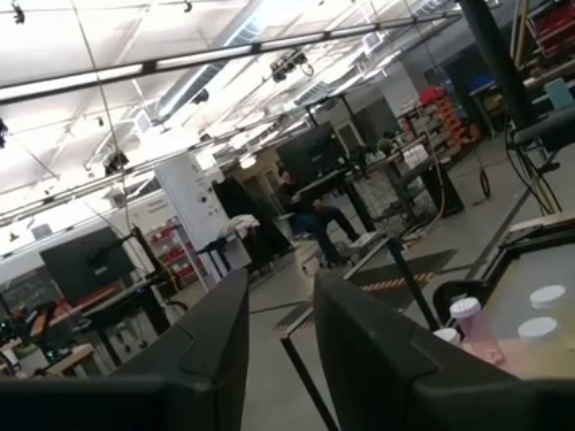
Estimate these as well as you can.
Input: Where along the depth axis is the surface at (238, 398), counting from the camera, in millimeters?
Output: 85 millimeters
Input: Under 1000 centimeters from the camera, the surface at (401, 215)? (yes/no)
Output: Yes
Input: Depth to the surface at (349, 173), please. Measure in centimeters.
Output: 449.3 centimeters
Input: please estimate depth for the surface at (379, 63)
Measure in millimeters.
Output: 5005 millimeters
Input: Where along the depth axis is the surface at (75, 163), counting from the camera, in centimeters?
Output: 480.4 centimeters
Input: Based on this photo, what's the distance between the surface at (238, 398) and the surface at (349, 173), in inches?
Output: 176.2 inches
